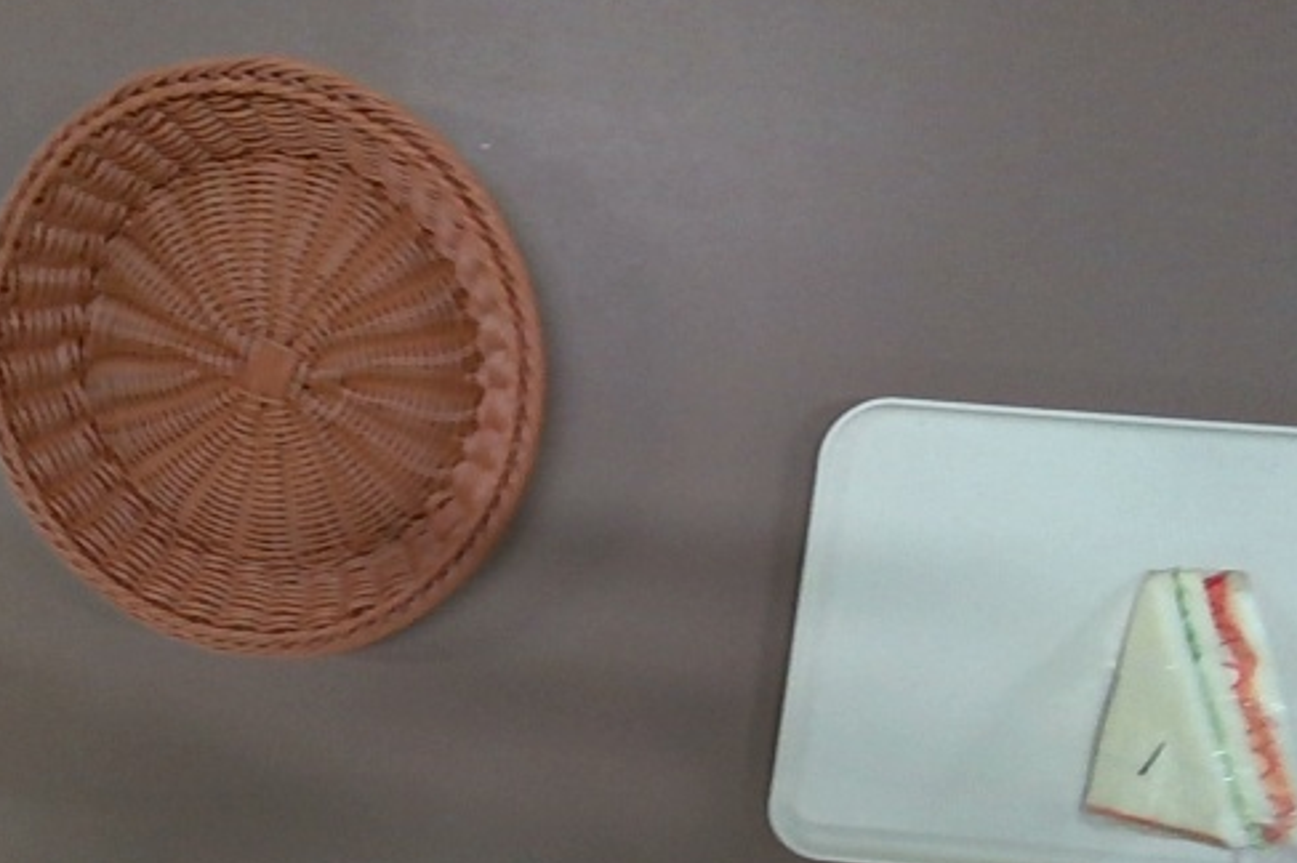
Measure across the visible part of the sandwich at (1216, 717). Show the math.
Real span ≈ 14.8 cm
Endpoints: (1190, 835), (1247, 581)
Apparent span = √((1247 - 1190)² + (835 - 581)²) = 260 px
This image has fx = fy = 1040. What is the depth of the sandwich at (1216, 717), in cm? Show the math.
Depth = focal length × real span / apparent span = 1040 × 14.8 / 260 = 59.2 cm
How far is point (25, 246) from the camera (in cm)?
51.3
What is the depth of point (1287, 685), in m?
0.55
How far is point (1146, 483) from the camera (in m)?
0.53
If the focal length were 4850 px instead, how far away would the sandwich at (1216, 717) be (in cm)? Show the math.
Depth = focal length × real span / apparent span = 4850 × 14.8 / 260 = 276.1 cm
